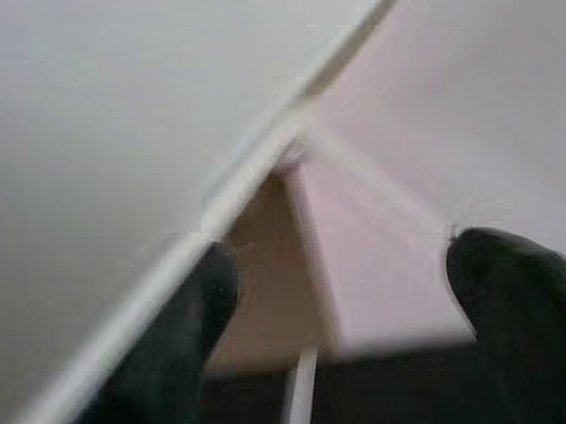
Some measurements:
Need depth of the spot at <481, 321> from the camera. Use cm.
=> Somewhere near 8.7 cm.
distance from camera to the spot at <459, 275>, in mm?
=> 97 mm.
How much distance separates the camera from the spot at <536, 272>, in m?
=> Maybe 0.068 m.
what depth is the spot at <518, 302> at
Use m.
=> That's 0.071 m.
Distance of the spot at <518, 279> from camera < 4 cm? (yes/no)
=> no
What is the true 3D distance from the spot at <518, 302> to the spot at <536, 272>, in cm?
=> My estimate is 0.6 cm.
